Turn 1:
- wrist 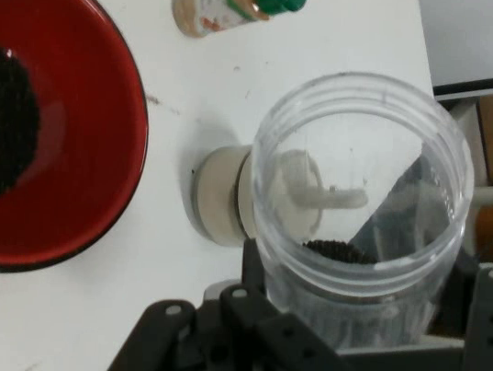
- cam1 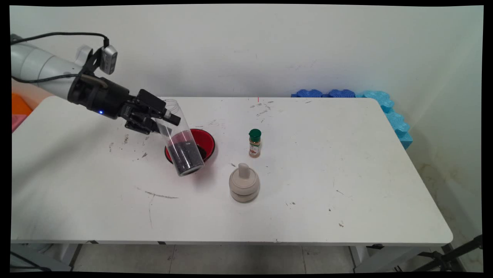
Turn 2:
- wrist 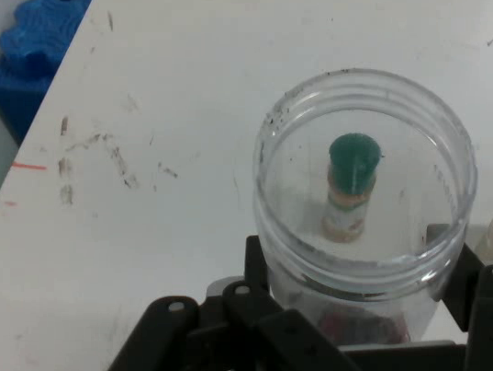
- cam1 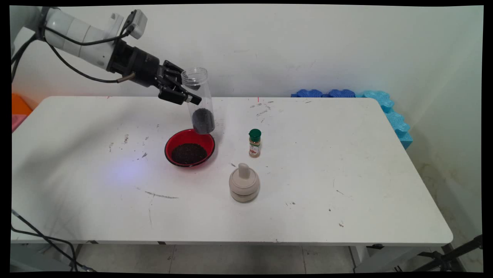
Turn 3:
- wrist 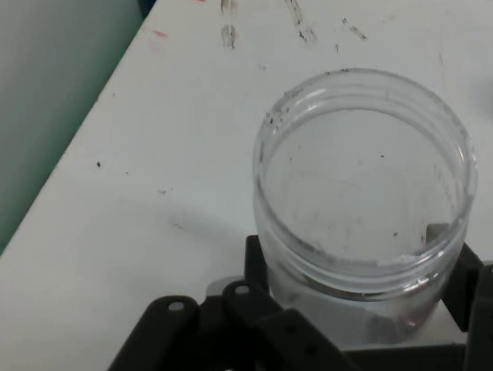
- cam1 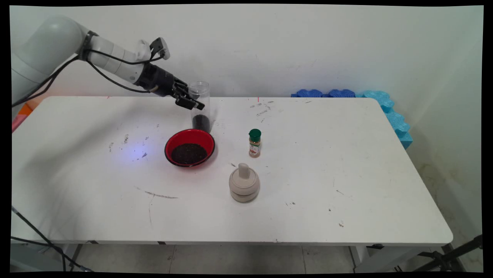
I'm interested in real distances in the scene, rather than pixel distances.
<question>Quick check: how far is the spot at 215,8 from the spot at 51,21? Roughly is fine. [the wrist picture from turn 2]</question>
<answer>21 cm.</answer>
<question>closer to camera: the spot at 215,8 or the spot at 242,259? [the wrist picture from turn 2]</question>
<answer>The spot at 242,259.</answer>
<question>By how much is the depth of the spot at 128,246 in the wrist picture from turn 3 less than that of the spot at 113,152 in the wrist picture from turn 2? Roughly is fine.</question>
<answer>19 cm.</answer>
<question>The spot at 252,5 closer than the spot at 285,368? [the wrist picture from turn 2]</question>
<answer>No.</answer>
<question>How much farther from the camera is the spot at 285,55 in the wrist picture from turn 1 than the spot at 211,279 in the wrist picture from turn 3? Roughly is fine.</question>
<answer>23 cm.</answer>
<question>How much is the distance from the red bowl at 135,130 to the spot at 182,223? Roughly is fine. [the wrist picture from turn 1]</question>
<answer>12 cm.</answer>
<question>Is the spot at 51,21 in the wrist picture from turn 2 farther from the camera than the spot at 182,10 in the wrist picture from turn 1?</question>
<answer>Yes.</answer>
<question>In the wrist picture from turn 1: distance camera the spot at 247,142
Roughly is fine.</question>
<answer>49 cm.</answer>
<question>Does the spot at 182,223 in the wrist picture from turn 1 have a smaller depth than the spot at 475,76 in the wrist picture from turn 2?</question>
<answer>Yes.</answer>
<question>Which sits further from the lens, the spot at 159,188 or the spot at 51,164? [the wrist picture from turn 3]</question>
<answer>The spot at 51,164.</answer>
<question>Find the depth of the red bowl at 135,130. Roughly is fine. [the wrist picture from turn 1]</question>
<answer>32 cm.</answer>
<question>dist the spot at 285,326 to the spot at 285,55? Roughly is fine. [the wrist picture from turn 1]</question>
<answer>46 cm.</answer>
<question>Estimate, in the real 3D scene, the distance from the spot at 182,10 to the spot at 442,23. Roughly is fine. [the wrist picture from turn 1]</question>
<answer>88 cm.</answer>
